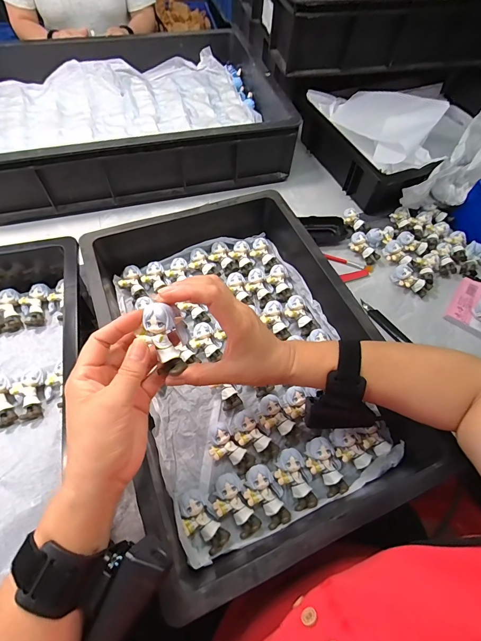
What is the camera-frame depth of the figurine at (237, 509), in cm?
35.1
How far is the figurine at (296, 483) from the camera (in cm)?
36.6
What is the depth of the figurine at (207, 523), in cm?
34.2
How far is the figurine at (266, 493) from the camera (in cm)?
35.8
